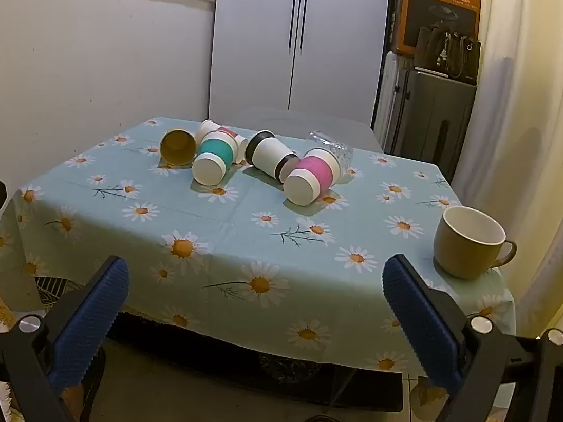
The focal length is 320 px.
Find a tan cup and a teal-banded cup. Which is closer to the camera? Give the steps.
Tan cup: at (469, 240), depth ≈ 30.5 cm
Teal-banded cup: at (219, 148), depth ≈ 53.8 cm
Depths: 30.5 < 53.8
Closer to the camera: tan cup
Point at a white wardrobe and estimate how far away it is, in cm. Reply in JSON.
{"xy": [301, 8], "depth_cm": 160.1}
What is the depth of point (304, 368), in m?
0.527
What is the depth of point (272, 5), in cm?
163.3
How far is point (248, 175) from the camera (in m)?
0.579
